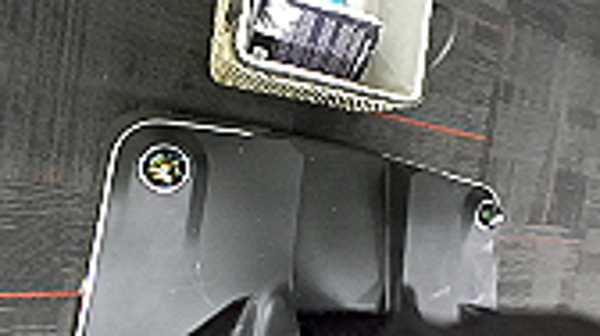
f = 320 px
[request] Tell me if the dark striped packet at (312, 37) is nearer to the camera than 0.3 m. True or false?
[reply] false
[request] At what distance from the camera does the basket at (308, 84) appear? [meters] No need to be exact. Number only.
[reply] 0.57
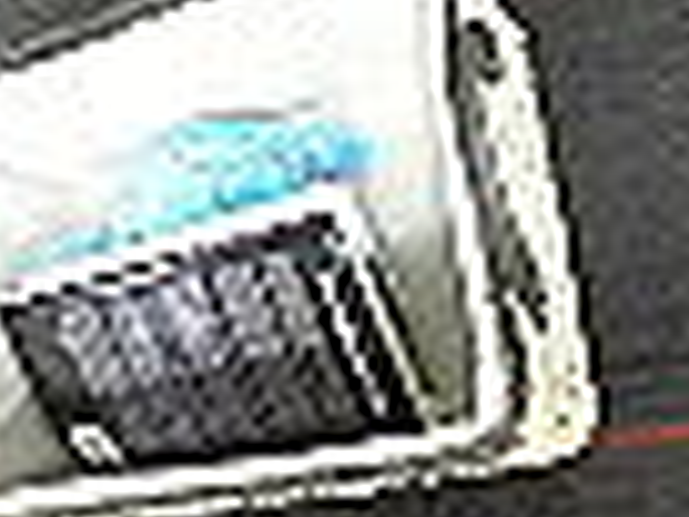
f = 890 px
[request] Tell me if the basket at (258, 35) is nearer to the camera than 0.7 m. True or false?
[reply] true
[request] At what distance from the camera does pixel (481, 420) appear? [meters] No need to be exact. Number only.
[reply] 0.39
